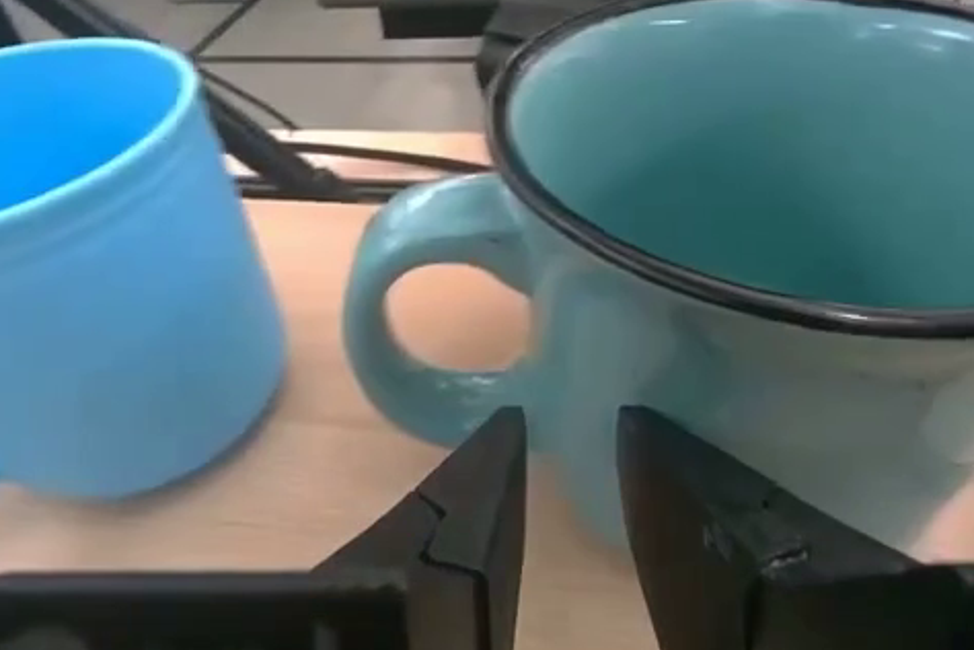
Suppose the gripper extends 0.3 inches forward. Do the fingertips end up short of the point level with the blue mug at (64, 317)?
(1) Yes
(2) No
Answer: (1)
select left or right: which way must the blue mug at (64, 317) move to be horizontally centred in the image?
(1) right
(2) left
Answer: (1)
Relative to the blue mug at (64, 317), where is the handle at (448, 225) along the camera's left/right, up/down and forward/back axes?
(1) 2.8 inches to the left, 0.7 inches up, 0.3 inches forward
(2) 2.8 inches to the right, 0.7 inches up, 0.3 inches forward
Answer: (2)
